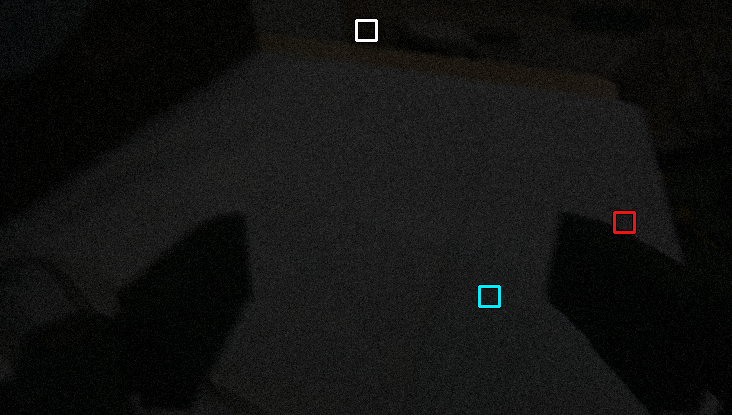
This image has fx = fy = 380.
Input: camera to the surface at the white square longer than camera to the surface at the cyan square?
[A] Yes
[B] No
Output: [A]
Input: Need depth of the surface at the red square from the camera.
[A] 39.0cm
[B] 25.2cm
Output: [B]
